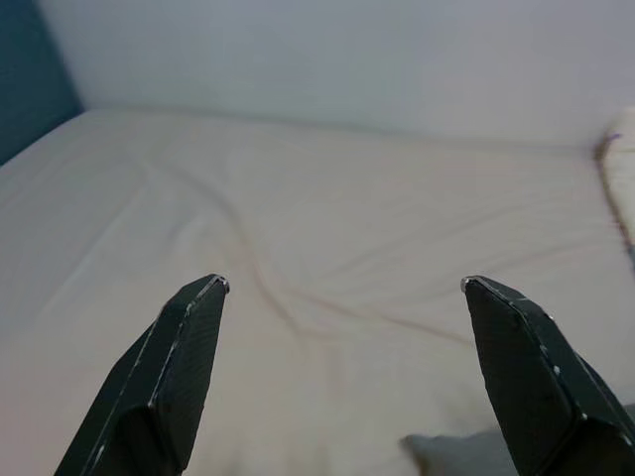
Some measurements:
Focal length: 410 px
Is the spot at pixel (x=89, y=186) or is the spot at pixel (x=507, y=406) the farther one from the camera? the spot at pixel (x=89, y=186)
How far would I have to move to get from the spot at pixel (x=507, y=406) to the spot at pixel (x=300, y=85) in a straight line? 875 millimetres
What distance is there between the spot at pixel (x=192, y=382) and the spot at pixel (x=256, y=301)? 473 millimetres
